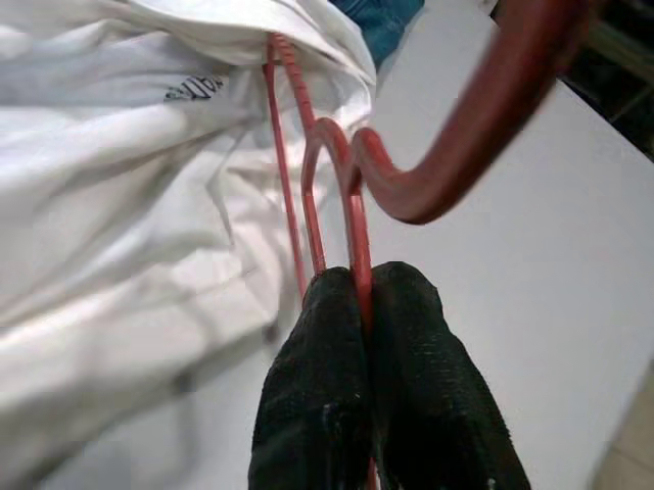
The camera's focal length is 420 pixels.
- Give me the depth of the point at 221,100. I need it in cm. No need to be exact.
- Approximately 24 centimeters.
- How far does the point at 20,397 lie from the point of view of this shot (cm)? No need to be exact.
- About 13 centimeters.
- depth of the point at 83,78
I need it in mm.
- It's roughly 210 millimeters from the lens.
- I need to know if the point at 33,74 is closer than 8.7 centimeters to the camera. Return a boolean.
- false
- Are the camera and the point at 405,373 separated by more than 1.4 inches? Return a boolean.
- true
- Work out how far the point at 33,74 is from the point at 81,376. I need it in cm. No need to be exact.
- 15 centimeters or so.
